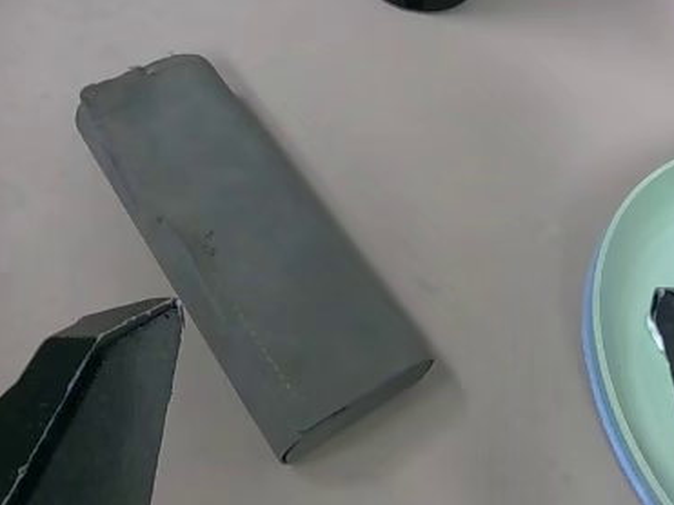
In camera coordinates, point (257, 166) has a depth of 0.272m.
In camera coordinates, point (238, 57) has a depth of 0.330m.
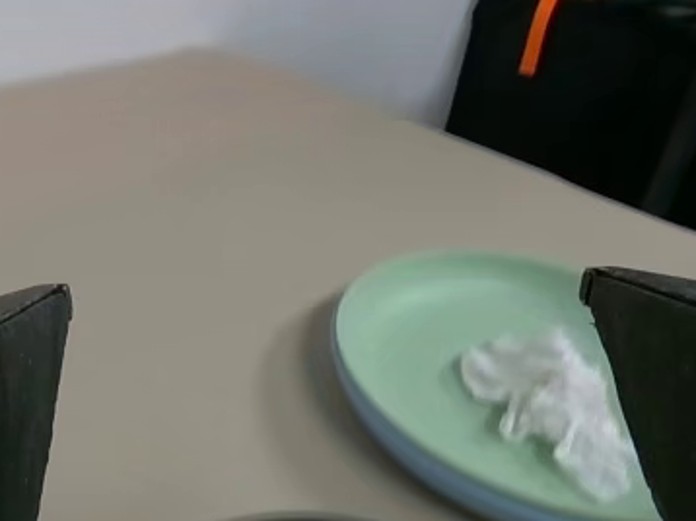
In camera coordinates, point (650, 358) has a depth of 0.093m.
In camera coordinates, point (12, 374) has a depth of 0.077m.
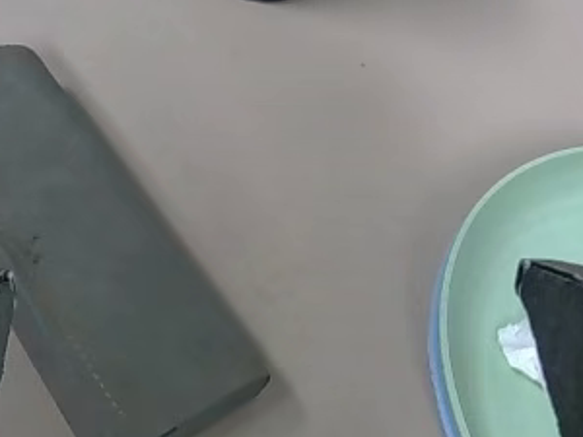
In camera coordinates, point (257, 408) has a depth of 0.253m.
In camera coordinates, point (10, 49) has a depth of 0.283m.
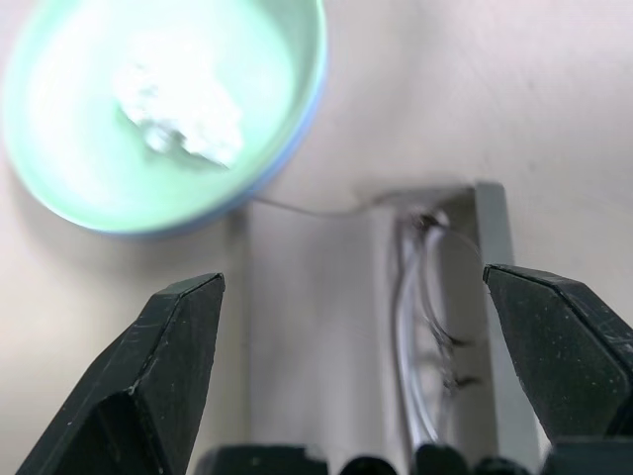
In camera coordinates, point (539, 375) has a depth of 0.081m.
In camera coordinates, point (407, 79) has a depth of 0.229m.
